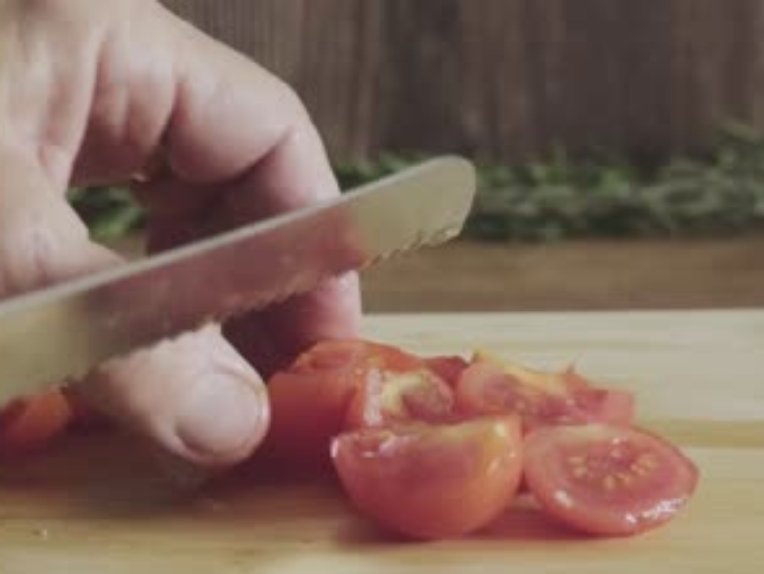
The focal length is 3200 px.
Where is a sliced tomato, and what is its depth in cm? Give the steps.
Position in the image: (432, 474)
Opposite edges: (341, 479), (521, 468)
Apparent span = √((521 − 341)² + (479 − 468)²) = 180 px
Actual span ≈ 3.2 cm
Depth = focal length × actual span ÷ apparent span = 3200 × 3.2 ÷ 180 = 56.9 cm
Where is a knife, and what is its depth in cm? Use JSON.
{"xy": [131, 307], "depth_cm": 53.6}
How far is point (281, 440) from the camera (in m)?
0.60
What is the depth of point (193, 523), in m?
0.58
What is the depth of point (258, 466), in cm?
60.4
